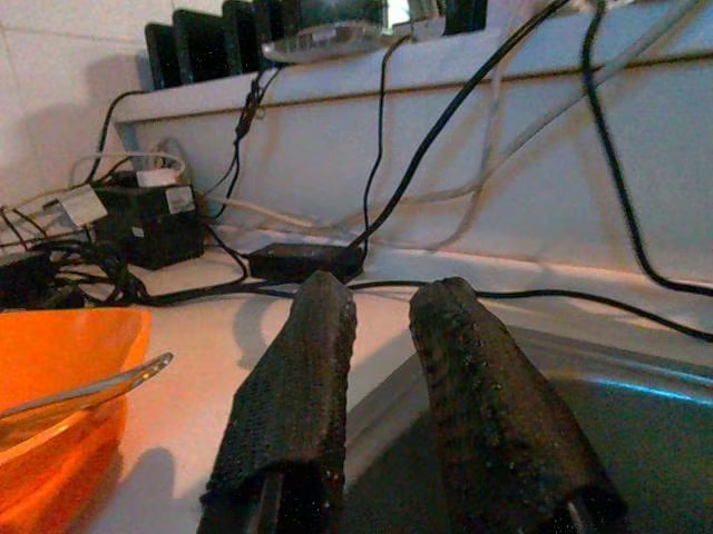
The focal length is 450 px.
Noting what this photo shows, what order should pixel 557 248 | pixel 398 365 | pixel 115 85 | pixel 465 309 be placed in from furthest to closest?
pixel 115 85 > pixel 557 248 > pixel 398 365 > pixel 465 309

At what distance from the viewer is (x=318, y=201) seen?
21.11 inches

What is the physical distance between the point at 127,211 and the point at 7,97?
272 millimetres

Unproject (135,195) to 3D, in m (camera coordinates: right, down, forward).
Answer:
(-0.288, -0.090, 0.580)

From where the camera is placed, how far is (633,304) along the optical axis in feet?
1.18

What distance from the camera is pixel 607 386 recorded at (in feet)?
1.00

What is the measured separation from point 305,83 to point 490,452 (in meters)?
0.48

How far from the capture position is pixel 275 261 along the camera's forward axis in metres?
0.53

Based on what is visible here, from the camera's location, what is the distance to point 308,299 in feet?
0.29

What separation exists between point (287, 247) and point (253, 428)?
495 mm

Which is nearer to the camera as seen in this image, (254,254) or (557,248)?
(557,248)

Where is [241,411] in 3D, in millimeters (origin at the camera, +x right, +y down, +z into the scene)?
(-17, 21, 64)

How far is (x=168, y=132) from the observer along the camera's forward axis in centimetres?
70.5

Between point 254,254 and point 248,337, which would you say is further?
point 254,254

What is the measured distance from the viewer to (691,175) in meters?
0.31

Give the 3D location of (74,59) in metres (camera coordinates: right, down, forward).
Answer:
(-0.446, -0.324, 0.702)

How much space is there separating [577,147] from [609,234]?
77 millimetres

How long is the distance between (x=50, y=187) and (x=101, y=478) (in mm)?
618

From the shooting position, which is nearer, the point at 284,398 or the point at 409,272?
the point at 284,398

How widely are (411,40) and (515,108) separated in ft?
0.41

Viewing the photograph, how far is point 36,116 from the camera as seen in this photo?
676 mm

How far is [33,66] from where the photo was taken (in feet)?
2.18

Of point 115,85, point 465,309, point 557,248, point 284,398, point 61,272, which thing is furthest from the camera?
point 115,85
